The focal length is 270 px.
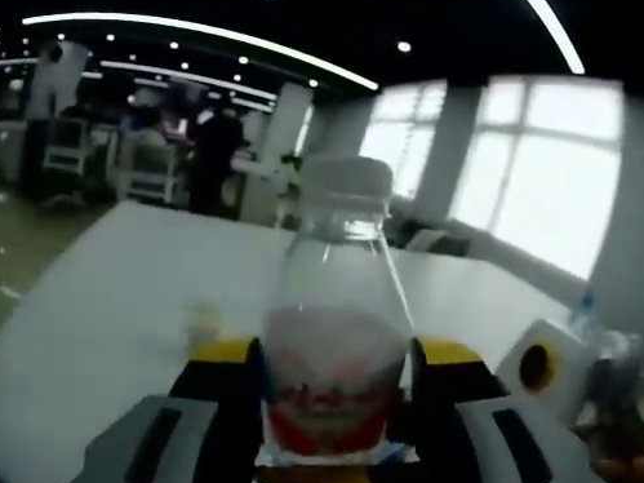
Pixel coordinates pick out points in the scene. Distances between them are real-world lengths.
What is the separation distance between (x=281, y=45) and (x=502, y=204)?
138.99 inches

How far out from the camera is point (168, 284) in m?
0.546

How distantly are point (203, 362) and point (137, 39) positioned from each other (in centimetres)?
561.7

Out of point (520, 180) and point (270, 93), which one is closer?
point (520, 180)

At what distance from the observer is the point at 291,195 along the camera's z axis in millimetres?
3682

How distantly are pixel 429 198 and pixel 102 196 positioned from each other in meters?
4.105

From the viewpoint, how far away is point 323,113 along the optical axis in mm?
5630

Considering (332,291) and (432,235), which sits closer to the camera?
(332,291)

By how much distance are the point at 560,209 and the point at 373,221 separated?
8.284ft

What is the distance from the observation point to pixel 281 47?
3.196 meters

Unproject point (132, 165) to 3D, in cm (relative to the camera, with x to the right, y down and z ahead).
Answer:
(-169.6, -63.1, 194.1)

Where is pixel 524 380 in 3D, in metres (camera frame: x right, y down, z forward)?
(0.103, 0.075, 0.100)

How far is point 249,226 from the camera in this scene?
3.672 feet

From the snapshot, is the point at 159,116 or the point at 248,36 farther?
the point at 248,36

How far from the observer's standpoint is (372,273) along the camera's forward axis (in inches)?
3.42

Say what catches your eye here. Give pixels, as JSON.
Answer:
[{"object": "table", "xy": [103, 308]}]

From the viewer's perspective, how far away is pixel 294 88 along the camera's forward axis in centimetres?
508.4

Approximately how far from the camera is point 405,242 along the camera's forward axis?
8.611 ft
